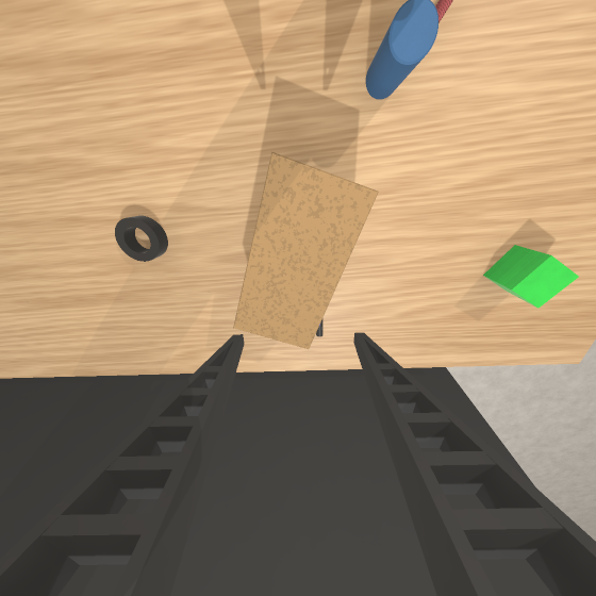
depth of the box near (299, 249):
182 mm
depth of pixel (317, 318):
212 mm
distance between the cylinder near (402, 47) and pixel (252, 415):
729 mm
the cylinder near (402, 47) z-depth:
145 mm
the block near (530, 275) distance from lens:
236 mm
